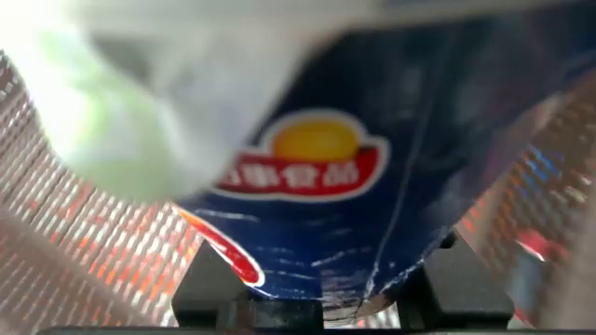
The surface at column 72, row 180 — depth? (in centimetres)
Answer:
28.3 cm.
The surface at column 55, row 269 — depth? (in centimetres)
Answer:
24.3 cm.
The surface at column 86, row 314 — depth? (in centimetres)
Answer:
22.1 cm.
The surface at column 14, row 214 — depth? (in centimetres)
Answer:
27.4 cm.
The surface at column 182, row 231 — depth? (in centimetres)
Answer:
24.8 cm.
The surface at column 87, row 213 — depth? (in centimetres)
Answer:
26.6 cm.
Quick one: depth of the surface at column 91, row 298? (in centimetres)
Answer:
23.2 cm.
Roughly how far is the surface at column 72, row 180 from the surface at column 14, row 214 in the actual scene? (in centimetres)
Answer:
5.6 cm.
